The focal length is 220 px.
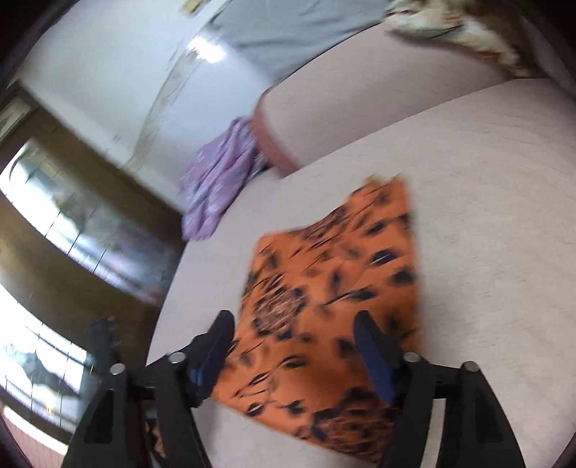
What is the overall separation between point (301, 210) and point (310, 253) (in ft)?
0.51

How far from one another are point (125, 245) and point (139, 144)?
0.52 metres

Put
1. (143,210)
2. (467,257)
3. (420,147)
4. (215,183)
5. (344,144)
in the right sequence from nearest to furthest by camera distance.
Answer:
1. (467,257)
2. (420,147)
3. (344,144)
4. (215,183)
5. (143,210)

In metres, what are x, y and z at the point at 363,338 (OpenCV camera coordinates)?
(0.033, 0.040, 0.094)

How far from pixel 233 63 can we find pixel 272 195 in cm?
53.7

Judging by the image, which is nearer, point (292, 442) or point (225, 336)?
point (225, 336)

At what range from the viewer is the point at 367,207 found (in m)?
0.24

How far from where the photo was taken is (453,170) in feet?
0.72

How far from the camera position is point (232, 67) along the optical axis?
0.56m

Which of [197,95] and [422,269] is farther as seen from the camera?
[197,95]

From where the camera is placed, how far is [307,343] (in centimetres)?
19.1

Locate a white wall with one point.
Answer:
[107,68]

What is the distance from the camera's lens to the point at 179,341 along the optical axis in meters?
0.43

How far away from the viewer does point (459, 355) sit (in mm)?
126

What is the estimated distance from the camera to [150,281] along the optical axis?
0.97 meters

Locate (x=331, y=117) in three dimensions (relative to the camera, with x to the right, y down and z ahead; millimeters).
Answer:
(92, -303, 436)

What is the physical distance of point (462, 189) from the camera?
0.653ft

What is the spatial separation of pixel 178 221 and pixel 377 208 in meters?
1.11
